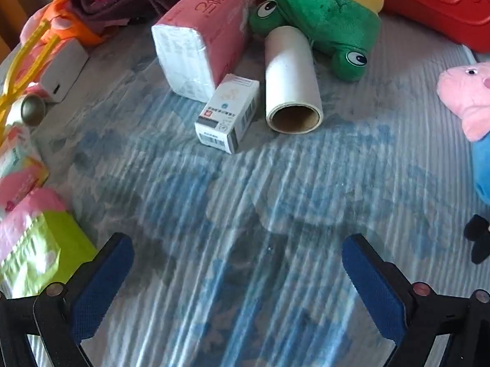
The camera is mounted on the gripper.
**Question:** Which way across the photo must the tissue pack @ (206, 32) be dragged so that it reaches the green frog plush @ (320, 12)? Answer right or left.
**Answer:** Right

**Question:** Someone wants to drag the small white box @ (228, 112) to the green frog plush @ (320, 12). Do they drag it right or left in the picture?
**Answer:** Right

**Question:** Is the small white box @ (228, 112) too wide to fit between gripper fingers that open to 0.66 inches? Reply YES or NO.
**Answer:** YES

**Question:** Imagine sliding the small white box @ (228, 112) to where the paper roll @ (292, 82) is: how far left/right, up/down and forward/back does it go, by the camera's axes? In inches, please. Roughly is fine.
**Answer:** 2 inches right, 1 inch up, 0 inches back

